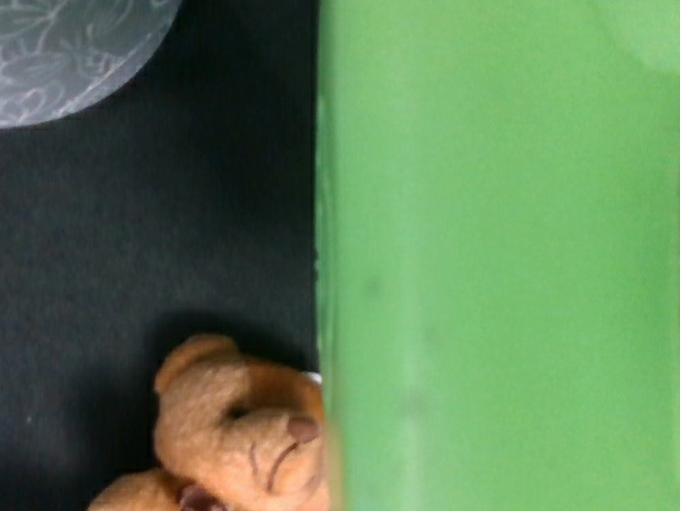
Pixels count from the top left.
Question: Find the depth of the spot at <139, 6>.
Answer: About 196 mm.

Question: Between the spot at <62, 394> and the spot at <139, 6>, how far is it?
Answer: About 130 mm.

Question: In this photo, does the spot at <89, 202> lie less than 400 mm from the point the shot was taken from? Reply YES or NO.
Answer: YES.

Question: How far away does the spot at <40, 462> sit from the point where this was shot?
Answer: About 262 mm.

Question: How far away does the spot at <222, 364> sit from the point where this was shot?
Answer: About 233 mm.

Question: The spot at <222, 364> to the spot at <254, 130>, how far?
Answer: About 79 mm.

Question: Estimate the camera's range to the spot at <254, 130>.
Answer: About 267 mm.

